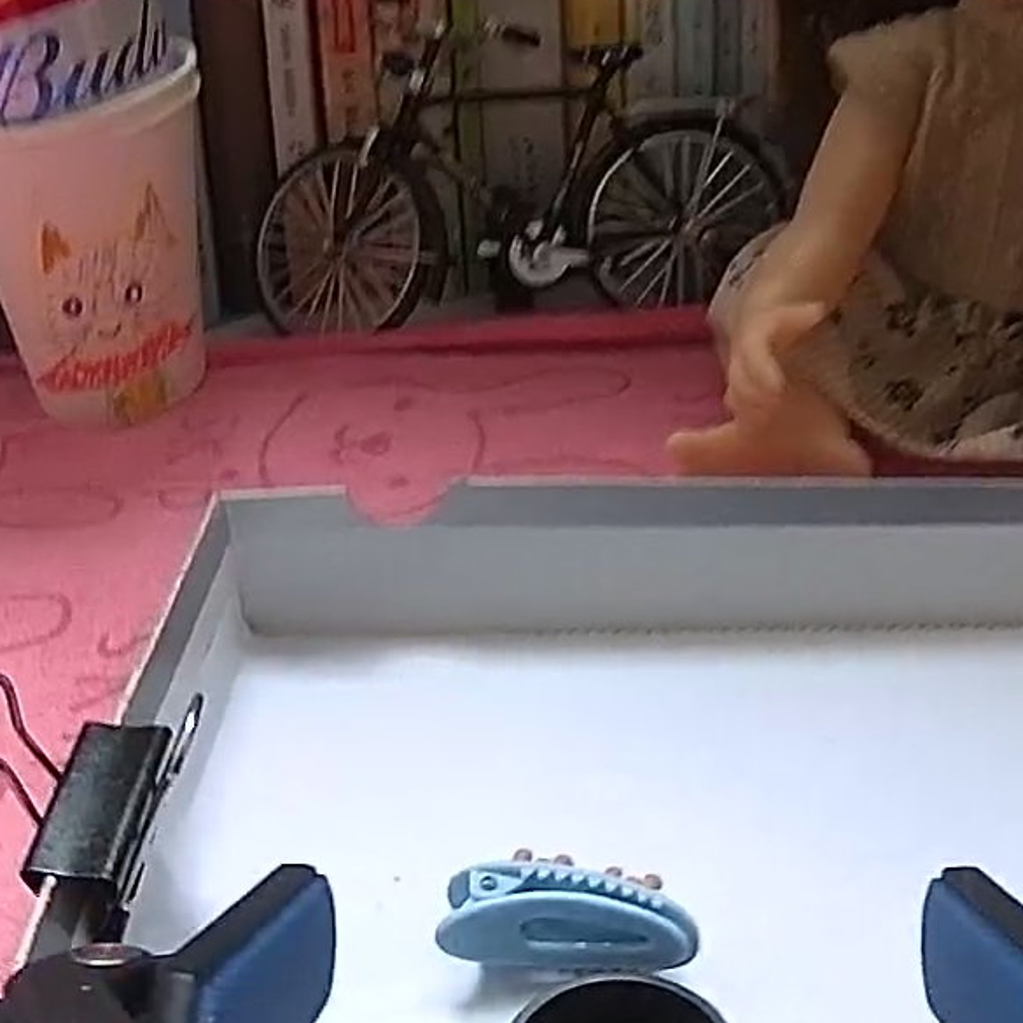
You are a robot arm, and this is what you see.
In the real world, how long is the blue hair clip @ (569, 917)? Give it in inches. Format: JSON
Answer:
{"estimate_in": 1.5}
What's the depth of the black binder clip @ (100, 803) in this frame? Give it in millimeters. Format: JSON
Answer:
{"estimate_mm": 181}
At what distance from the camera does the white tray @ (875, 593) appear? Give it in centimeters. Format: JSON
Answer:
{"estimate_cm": 27.2}
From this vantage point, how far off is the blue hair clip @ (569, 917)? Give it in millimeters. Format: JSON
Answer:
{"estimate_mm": 190}
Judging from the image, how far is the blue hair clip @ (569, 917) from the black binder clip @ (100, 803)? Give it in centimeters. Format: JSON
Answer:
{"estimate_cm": 7.2}
